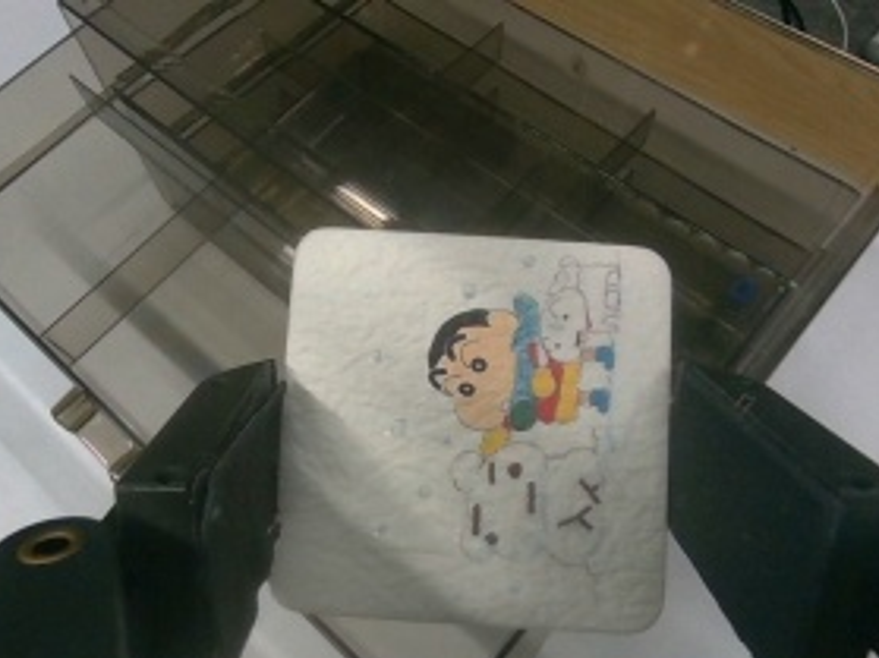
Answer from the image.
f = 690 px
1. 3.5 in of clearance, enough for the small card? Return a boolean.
True
